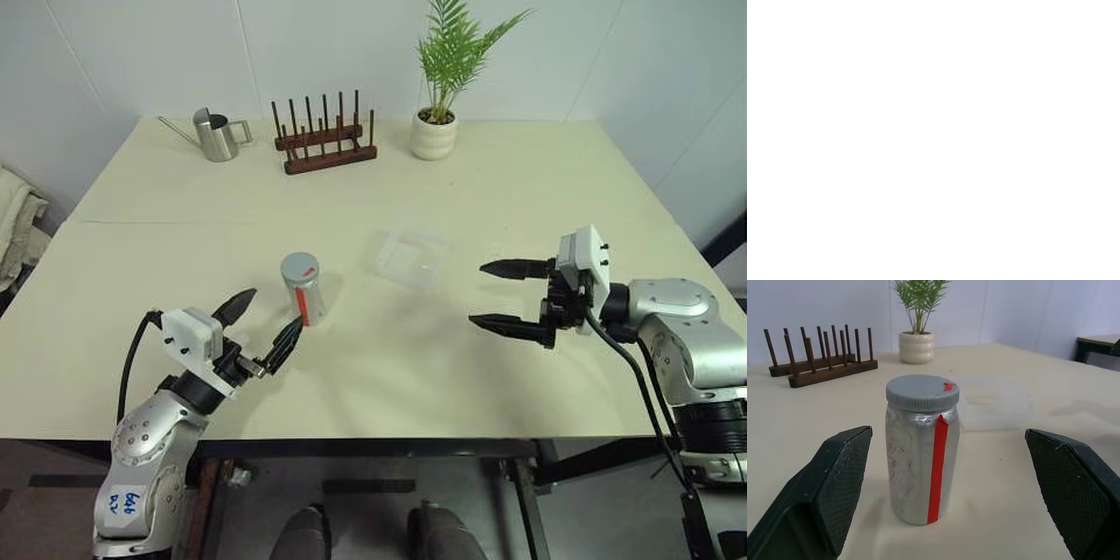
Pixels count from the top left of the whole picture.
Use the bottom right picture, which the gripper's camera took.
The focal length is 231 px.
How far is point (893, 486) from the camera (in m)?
0.165
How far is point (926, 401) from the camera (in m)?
0.129
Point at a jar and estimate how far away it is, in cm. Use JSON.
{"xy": [921, 455], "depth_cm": 14.1}
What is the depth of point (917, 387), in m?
0.141
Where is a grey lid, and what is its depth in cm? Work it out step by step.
Pixel: (921, 392)
Endpoints: (885, 393), (958, 393)
Size in pixels = 958 - 885 = 73 px
Actual size: about 4.3 cm
Distance from the camera = focal length * actual size / size in pixels = 231 * 4.3 / 73 = 13.6 cm
